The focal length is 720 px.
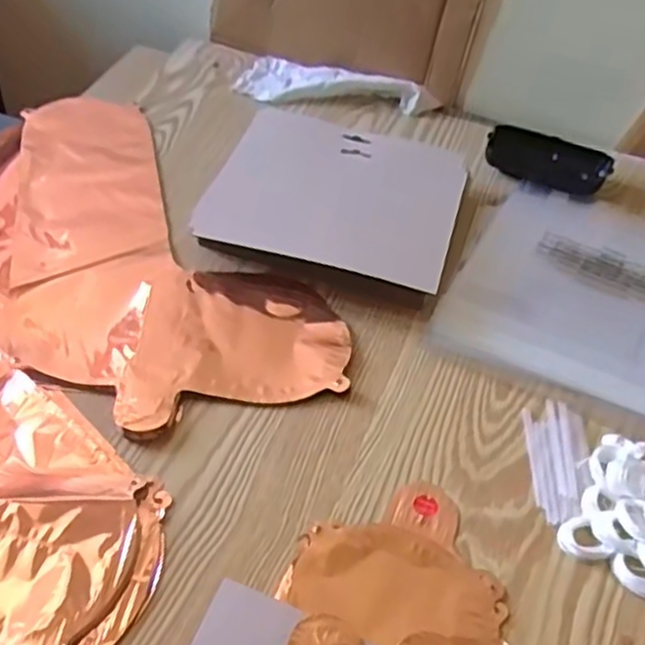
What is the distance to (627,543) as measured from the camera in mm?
443

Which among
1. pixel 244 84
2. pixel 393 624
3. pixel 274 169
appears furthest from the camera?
pixel 244 84

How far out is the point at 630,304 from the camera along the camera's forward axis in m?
0.608

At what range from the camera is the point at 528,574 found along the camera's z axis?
432mm

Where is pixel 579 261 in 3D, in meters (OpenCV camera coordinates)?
(0.208, -0.047, 0.637)

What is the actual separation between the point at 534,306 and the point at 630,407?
0.106 metres

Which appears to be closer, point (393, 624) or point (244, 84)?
point (393, 624)

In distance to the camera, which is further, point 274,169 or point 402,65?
point 402,65

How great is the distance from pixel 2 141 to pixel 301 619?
58.7 centimetres

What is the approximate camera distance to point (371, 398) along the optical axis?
0.516 m

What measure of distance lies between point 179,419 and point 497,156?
16.50 inches

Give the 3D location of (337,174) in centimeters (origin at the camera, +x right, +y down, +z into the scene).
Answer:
(1.0, -12.6, 65.6)

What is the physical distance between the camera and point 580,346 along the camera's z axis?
573 mm

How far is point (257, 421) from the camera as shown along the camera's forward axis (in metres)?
0.491

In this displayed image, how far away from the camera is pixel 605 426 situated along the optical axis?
0.521 m

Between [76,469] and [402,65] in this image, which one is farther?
[402,65]

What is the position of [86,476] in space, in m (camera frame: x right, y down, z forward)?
(-0.148, 0.097, 0.430)

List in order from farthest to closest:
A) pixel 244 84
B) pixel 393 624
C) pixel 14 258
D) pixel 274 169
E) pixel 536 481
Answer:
pixel 244 84 → pixel 274 169 → pixel 14 258 → pixel 536 481 → pixel 393 624

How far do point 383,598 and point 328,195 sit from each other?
0.357 metres

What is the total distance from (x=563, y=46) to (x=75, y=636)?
680 mm

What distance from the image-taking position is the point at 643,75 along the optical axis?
29.92 inches

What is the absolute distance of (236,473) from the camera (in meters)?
0.459

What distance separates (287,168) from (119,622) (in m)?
0.409
